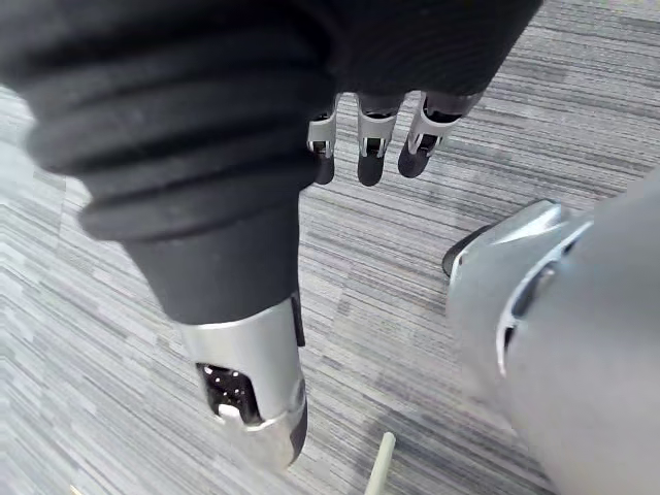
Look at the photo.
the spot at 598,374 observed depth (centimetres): 9.8
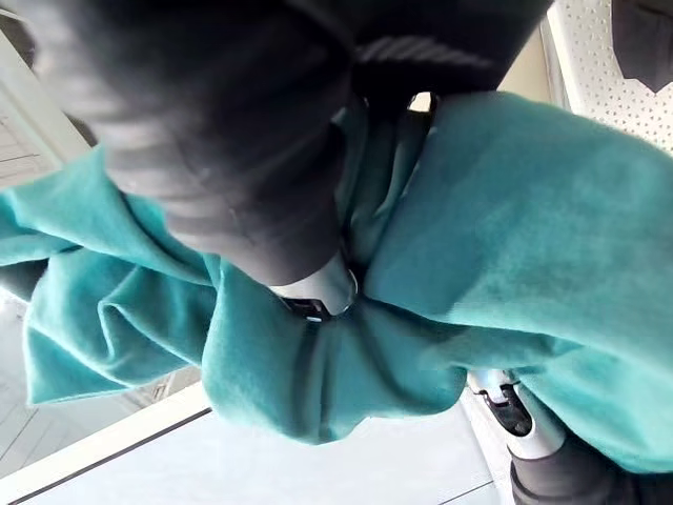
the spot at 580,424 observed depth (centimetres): 10.8
